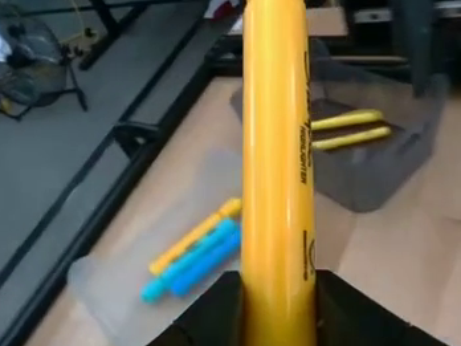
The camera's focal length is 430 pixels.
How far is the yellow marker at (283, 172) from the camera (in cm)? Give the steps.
True span ≈ 1.8 cm
Edges: (243, 172), (313, 172)
Span in pixels = 313 − 243 = 70 px
Distance from the camera = focal length × true span / span in pixels = 430 × 1.8 / 70 = 11.1 cm
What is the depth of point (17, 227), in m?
1.959
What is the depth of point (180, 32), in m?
2.651
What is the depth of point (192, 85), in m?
0.638
